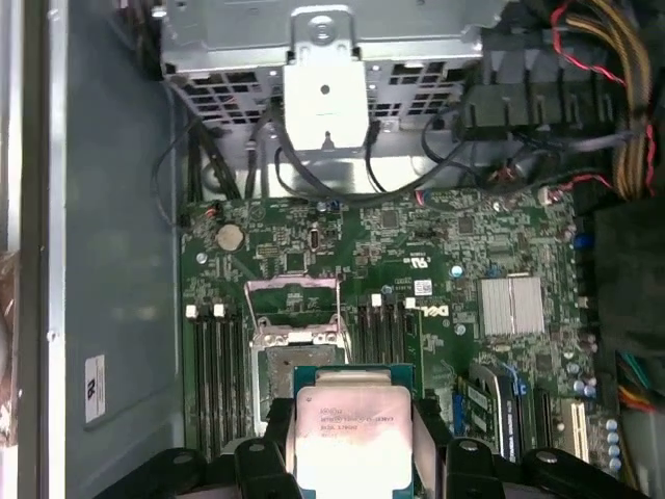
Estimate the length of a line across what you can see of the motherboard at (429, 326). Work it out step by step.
Physical span ≈ 30.2 cm
Edge pixels: (182, 317), (587, 332)
Apparent span = sqrt((587 - 182)^2 + (332 - 317)^2) = 405 px
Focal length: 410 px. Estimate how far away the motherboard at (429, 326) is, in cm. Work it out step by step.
Distance = focal length * physical span / apparent span = 410 * 30.2 / 405 = 30.6 cm
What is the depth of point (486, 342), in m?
0.31
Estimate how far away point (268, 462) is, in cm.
10.1
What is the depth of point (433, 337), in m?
0.31
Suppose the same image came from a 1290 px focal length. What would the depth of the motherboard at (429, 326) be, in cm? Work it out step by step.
Distance = focal length * physical span / apparent span = 1290 * 30.2 / 405 = 96.2 cm
